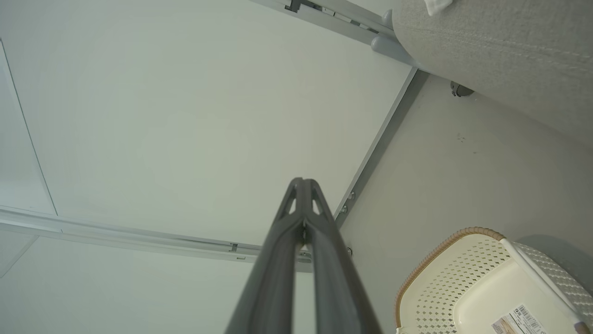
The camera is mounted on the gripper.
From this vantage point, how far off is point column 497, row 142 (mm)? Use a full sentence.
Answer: The z-distance from the camera to point column 497, row 142 is 484 mm.
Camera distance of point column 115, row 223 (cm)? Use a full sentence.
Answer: Looking through the camera, point column 115, row 223 is about 96.1 cm away.
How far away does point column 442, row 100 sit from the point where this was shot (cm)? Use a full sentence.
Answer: The z-distance from the camera to point column 442, row 100 is 65.6 cm.
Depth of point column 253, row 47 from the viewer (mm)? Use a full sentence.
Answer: Looking through the camera, point column 253, row 47 is about 645 mm away.
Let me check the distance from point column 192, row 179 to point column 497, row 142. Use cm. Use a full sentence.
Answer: The straight-line distance between point column 192, row 179 and point column 497, row 142 is 92.8 cm.
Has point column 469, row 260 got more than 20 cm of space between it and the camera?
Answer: yep
